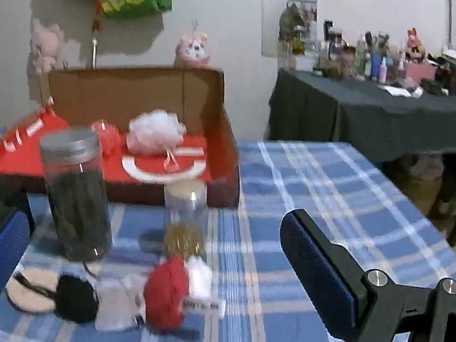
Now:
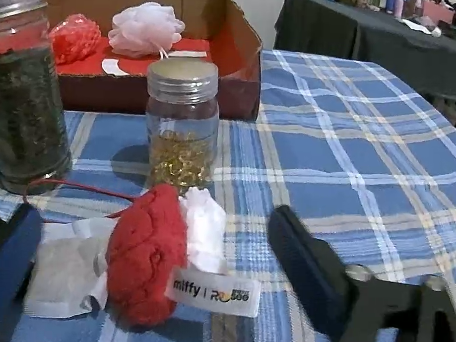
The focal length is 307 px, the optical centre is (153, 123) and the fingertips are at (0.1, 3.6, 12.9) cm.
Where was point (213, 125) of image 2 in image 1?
[206, 216]
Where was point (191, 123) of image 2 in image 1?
[191, 216]
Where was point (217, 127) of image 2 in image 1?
[208, 217]
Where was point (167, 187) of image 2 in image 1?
[177, 256]
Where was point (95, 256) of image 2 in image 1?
[135, 295]
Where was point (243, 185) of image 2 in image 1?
[225, 254]
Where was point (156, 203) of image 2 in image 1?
[170, 265]
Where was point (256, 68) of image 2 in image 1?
[236, 174]
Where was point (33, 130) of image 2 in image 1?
[92, 223]
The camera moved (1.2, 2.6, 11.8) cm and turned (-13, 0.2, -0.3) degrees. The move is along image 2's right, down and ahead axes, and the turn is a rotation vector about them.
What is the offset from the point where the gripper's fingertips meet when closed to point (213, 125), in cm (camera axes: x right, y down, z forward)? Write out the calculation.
Match in image 1: (206, 216)
Lens distortion: too large to triangulate
Estimated depth: about 17.7 cm
Right of the camera = (x - centre x) * depth / focal length = (213 - 153) * 17.7 / 307 = 3.5 cm
Down from the camera = (y - centre y) * depth / focal length = (125 - 123) * 17.7 / 307 = 0.1 cm
From the fingertips = (right, down, depth) - fingertips = (3.5, 0.1, 17.7) - (0.1, 3.6, 12.9) = (3.4, -3.5, 4.8) cm
Between the fingers? no
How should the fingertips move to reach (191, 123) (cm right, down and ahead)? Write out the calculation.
Match in image 1: (191, 216)
Lens distortion: too large to triangulate
Estimated depth: about 16.8 cm
Right of the camera = (x - centre x) * depth / focal length = (191 - 153) * 16.8 / 307 = 2.1 cm
Down from the camera = (y - centre y) * depth / focal length = (123 - 123) * 16.8 / 307 = 0.0 cm
From the fingertips = (right, down, depth) - fingertips = (2.1, 0.0, 16.8) - (0.1, 3.6, 12.9) = (2.0, -3.6, 3.9) cm
Between the fingers? no
